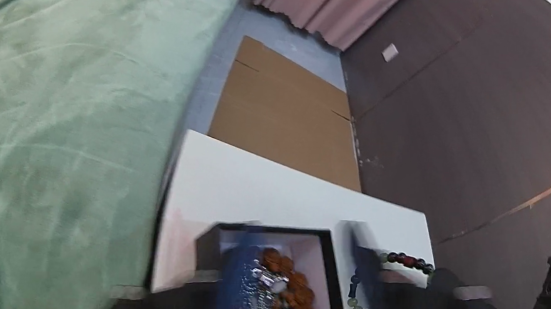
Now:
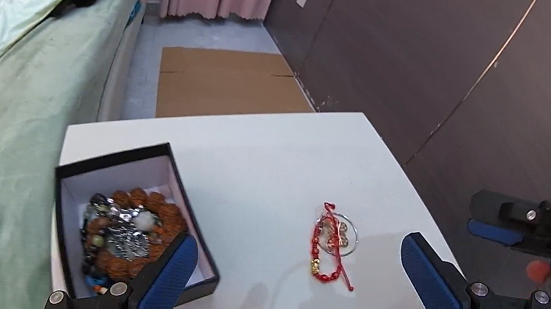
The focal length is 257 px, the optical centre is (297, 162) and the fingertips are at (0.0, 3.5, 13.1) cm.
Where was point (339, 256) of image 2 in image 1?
out of view
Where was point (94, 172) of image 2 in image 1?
[255, 233]
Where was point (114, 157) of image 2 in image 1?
[282, 228]
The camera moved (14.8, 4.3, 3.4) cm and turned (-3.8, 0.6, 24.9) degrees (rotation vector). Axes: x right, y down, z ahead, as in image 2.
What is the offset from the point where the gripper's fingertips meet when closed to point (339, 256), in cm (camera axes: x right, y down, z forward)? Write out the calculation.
Match in image 1: out of view, so can't triangulate
Estimated depth ≈ 24.3 cm
Right of the camera ≈ 4.1 cm
Down from the camera ≈ 9.5 cm
Offset = (right, down, depth) - fingertips = (4.1, 9.5, 24.3) - (0.0, 3.5, 13.1) = (4.1, 6.0, 11.2) cm
Between the fingers? no
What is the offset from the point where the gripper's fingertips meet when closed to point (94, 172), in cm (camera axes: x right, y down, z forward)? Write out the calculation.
Match in image 1: (255, 233)
Lens distortion: too large to triangulate
Estimated depth ≈ 15.6 cm
Right of the camera ≈ -16.1 cm
Down from the camera ≈ 0.9 cm
Offset = (right, down, depth) - fingertips = (-16.1, 0.9, 15.6) - (0.0, 3.5, 13.1) = (-16.1, -2.6, 2.5) cm
Between the fingers? no
